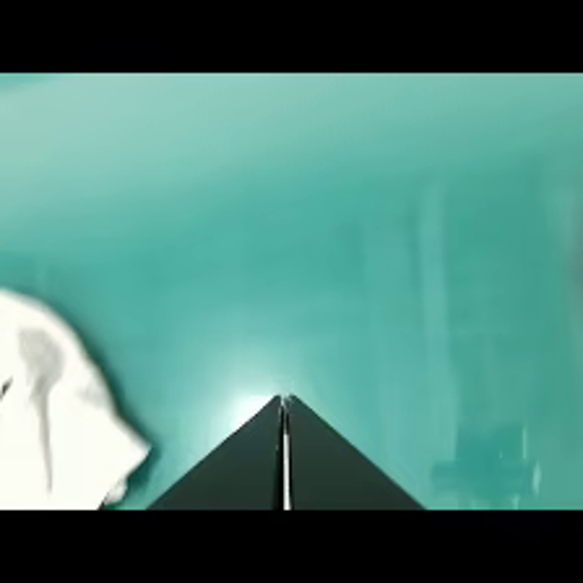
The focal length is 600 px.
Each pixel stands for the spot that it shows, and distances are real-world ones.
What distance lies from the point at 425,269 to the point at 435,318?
0.04 meters

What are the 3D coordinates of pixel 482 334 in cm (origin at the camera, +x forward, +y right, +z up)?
(47.7, 18.4, -0.8)

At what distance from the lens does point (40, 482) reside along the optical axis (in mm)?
558

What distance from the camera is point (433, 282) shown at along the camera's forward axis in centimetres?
49.9

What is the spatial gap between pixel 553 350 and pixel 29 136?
591 millimetres

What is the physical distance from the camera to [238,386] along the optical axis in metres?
0.54

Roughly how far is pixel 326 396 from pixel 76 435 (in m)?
0.24

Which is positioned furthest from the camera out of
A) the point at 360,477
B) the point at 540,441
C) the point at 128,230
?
the point at 128,230

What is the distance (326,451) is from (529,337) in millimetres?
394

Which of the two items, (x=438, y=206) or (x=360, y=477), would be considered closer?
(x=360, y=477)

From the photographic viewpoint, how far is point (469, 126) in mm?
518

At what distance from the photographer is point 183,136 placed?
618mm

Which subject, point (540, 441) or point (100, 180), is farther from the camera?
point (100, 180)

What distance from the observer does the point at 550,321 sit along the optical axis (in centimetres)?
46.3

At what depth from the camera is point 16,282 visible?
25.77 inches

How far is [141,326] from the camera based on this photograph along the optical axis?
58.7 centimetres

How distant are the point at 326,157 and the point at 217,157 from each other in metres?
0.11

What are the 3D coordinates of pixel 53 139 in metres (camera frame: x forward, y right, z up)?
(0.678, -0.227, 0.210)

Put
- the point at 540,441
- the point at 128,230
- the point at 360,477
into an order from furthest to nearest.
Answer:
the point at 128,230, the point at 540,441, the point at 360,477

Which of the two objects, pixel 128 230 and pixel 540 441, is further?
pixel 128 230

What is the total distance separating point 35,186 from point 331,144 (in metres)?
0.34

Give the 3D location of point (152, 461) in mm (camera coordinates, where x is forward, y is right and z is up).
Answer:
(556, -94, -129)

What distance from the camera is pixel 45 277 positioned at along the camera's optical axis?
64.2 centimetres
